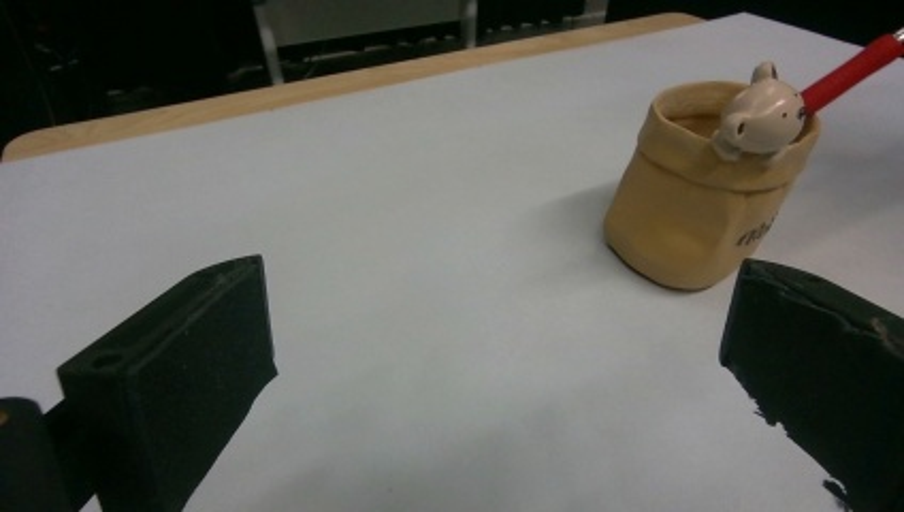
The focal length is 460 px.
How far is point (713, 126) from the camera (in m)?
0.242
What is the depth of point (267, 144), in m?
0.340
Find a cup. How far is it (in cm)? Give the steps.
Pixel: (691, 214)
Opposite edges: (636, 149), (775, 219)
Apparent size = sqrt((775 - 636)^2 + (219 - 149)^2) = 156 px
Physical size ≈ 7.3 cm
Depth = focal length * physical size / apparent size = 460 * 7.3 / 156 = 21.5 cm
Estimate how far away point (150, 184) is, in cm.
30.1
